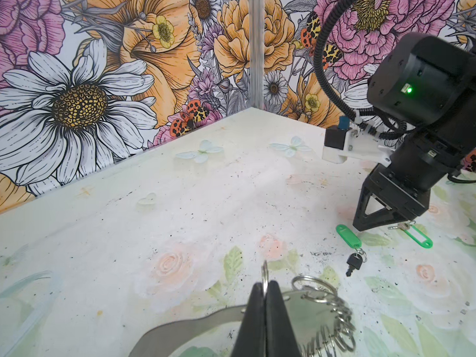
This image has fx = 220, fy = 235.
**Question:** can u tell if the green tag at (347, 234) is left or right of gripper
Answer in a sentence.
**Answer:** Compared with the jaws, the green tag at (347, 234) is off to the right.

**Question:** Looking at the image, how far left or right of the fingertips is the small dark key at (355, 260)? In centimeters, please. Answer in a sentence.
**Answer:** To line the gripper up with the small dark key at (355, 260), it needs to move 13.2cm right.

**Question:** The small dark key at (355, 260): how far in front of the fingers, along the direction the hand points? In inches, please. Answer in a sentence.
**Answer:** In the pointing direction, the distance still to close between the jaws and the small dark key at (355, 260) is 6.9in.

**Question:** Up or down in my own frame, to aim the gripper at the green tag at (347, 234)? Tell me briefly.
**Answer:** Move the gripper down.

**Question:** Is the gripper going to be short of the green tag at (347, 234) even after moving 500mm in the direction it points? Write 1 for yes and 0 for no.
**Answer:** 0

